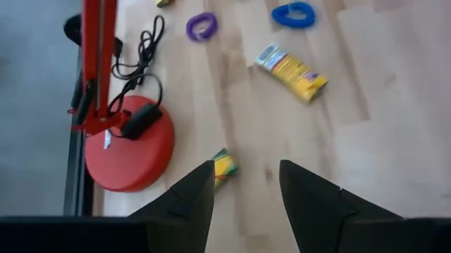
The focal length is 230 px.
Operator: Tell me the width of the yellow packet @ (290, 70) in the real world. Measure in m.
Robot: ~0.033 m
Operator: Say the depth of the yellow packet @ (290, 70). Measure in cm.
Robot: ~28.2 cm
